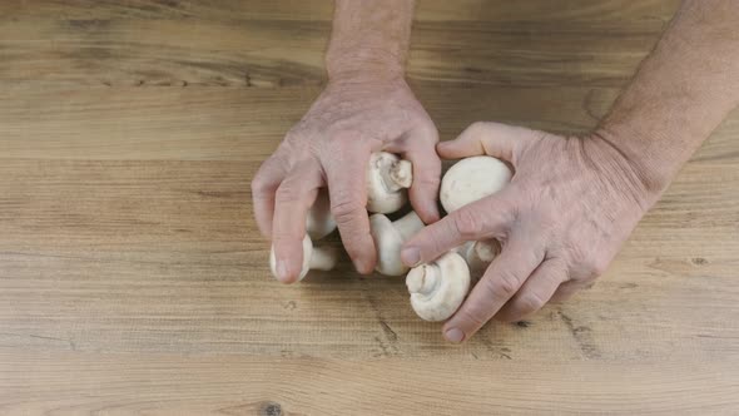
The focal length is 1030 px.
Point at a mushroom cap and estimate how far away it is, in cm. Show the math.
Position in the image: (472, 181)
Edges: (440, 197), (506, 166)
Apparent size = √((506 − 440)² + (197 − 166)²) = 73 px
True size ≈ 5.1 cm
Depth = focal length × true size ÷ apparent size = 1030 × 5.1 ÷ 73 = 72.0 cm
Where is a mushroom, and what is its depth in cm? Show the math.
Position in the image: (439, 287)
Edges: (418, 316), (461, 256)
Apparent size = √((461 − 418)² + (316 − 256)²) = 74 px
True size ≈ 4.9 cm
Depth = focal length × true size ÷ apparent size = 1030 × 4.9 ÷ 74 = 68.2 cm
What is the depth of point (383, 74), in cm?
77.3
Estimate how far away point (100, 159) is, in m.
0.818
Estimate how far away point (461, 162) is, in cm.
72.7
